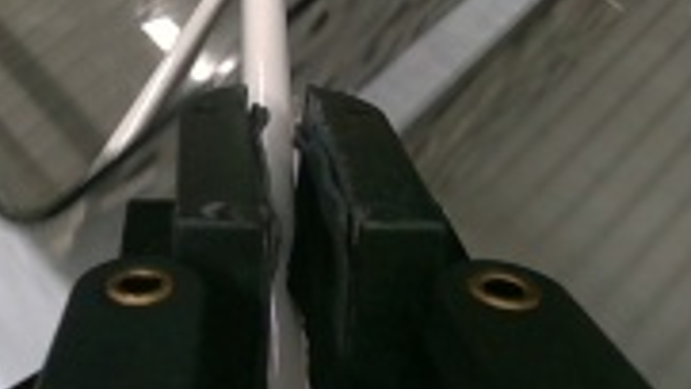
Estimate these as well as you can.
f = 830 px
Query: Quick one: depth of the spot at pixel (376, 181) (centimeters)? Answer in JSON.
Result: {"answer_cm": 8.1}
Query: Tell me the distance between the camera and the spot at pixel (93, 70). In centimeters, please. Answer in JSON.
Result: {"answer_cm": 26.0}
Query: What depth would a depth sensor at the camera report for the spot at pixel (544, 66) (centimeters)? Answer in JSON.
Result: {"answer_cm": 25.4}
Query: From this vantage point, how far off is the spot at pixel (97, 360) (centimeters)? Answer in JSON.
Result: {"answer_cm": 6.0}
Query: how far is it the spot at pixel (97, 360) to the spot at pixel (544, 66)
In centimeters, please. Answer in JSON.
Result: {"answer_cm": 21.4}
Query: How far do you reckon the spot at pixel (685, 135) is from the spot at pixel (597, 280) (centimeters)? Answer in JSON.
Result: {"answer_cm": 5.4}
